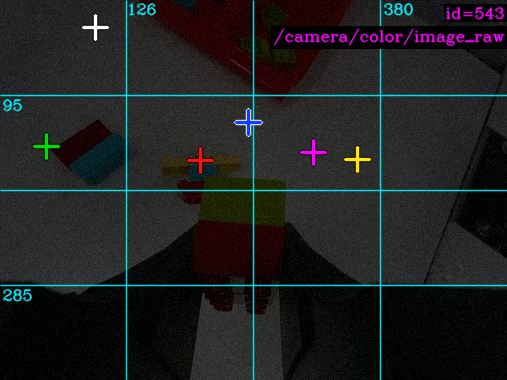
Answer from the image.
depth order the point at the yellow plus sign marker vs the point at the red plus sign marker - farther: The point at the yellow plus sign marker.
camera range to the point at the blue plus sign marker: 43.2 cm.
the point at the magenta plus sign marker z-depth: 44.1 cm.
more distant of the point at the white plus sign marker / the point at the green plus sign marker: The point at the white plus sign marker.
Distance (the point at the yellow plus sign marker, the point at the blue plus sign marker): 16.7 cm.
